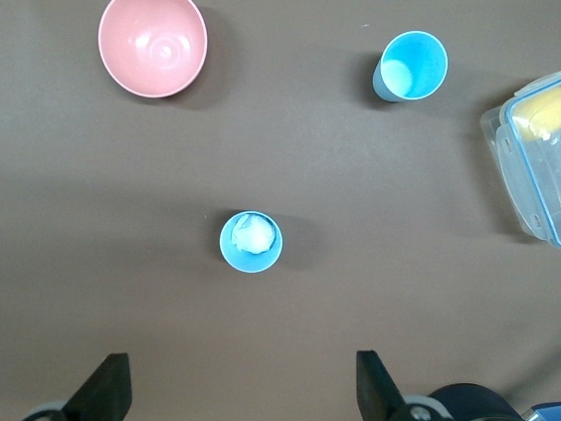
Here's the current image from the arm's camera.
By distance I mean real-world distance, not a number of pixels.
- Kindly provide the distance between the spot at pixel (105, 142) and the spot at pixel (2, 347).
- From the spot at pixel (105, 142) to the spot at pixel (2, 347) it is 35.0 centimetres.
- Length of the straight line joining the spot at pixel (293, 255) and the spot at pixel (257, 28)?
- The estimated distance from the spot at pixel (257, 28) to the spot at pixel (293, 255) is 31.1 centimetres.
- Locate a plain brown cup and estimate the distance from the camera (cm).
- I don't see a plain brown cup.
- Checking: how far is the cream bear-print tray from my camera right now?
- I can't tell, because I don't see any cream bear-print tray.
- Where in the image do you see the pink bowl, and how far from the camera (in cm)?
- (153, 40), 49.5 centimetres
